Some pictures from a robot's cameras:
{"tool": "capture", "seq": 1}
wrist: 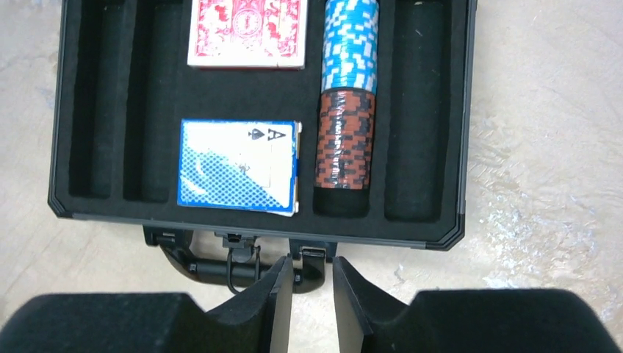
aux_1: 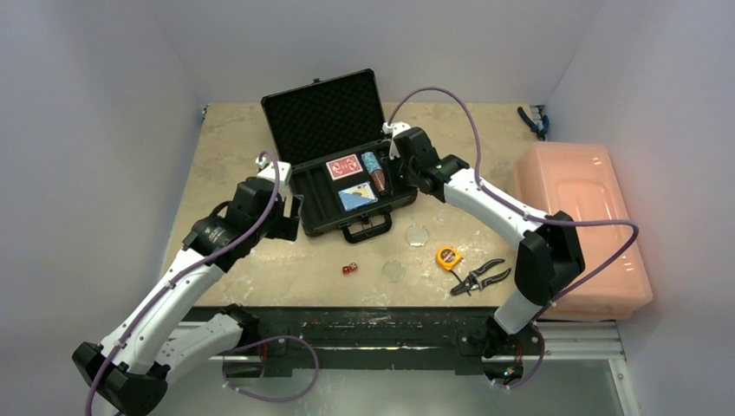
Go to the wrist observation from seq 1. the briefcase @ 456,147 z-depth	23 centimetres
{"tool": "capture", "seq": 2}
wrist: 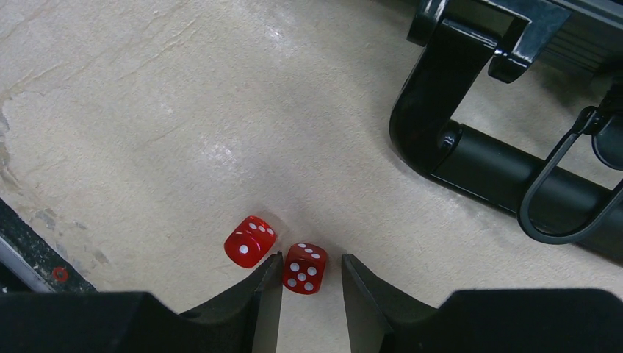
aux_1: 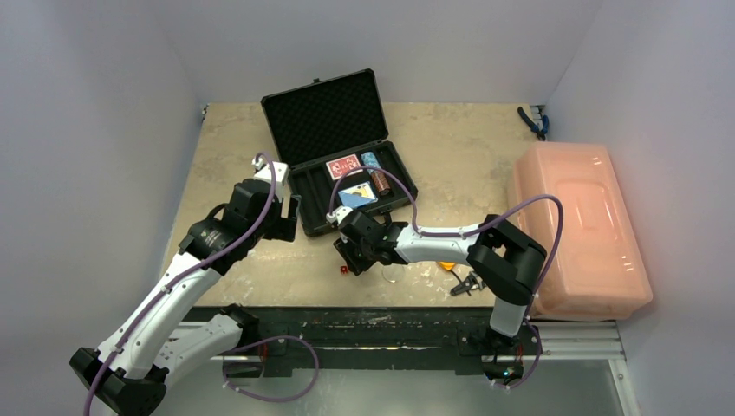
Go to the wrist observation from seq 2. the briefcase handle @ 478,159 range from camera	12 centimetres
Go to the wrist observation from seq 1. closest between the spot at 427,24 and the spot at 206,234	The spot at 427,24
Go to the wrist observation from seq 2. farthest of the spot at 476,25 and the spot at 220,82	The spot at 220,82
